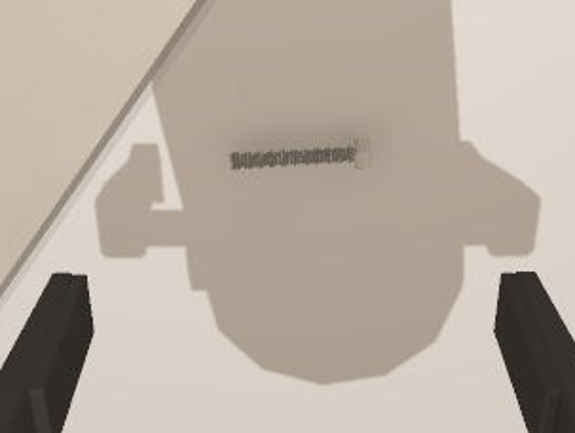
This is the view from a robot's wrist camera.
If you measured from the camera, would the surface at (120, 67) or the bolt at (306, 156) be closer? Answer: bolt at (306, 156)
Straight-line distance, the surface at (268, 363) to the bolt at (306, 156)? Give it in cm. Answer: 7.6
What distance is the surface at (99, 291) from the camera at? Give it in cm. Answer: 24.6
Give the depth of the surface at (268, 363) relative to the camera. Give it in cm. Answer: 26.1
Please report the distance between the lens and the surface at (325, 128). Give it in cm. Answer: 21.8
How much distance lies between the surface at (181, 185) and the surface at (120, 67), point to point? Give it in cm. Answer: 71.8
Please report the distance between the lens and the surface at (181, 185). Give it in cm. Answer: 22.7
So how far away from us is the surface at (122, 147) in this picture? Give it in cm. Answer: 22.1
